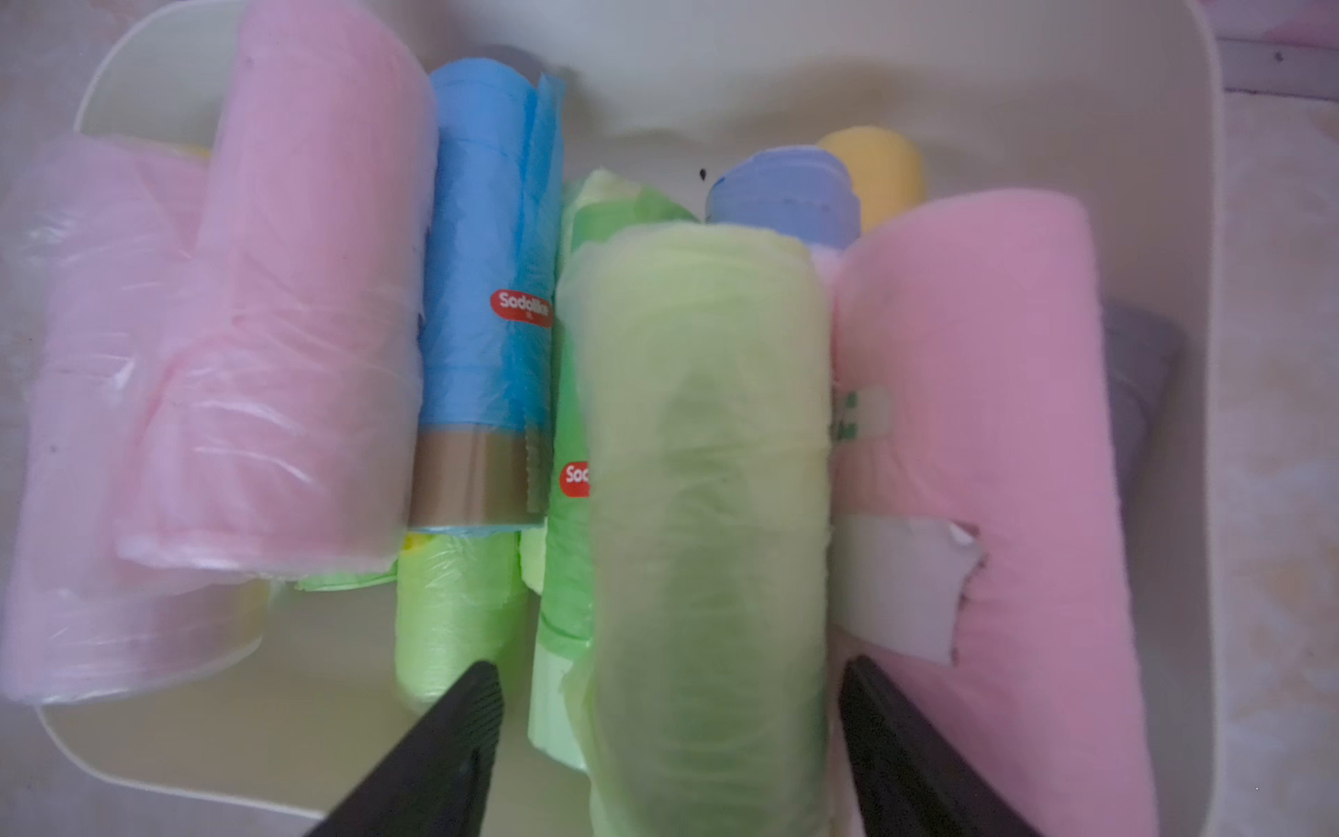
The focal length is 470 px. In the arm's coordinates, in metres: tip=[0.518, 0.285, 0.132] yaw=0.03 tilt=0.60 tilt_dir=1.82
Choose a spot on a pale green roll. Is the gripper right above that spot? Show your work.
Pale green roll: pixel (710, 471)
Where the gripper would land: (665, 687)
Error right in the picture ≈ 0.009 m
Error up in the picture ≈ 0.041 m
Picture right, in the arm's axes = (cos(yaw), sin(yaw)) = (cos(0.03), sin(0.03)) = (1.000, 0.030)
Picture up, in the arm's axes = (-sin(yaw), cos(yaw)) = (-0.030, 1.000)
Move = error right × picture right + error up × picture up = 0.009 × (1.000, 0.030) + 0.041 × (-0.030, 1.000) = (0.008, 0.041) m
New position = tip + move = (0.518, 0.285) + (0.008, 0.041) = (0.526, 0.326) m
Length of the move = √(0.008² + 0.041²) = 0.042 m
Lined up (within 0.02 m)? 0.042 ≥ 0.02, so no
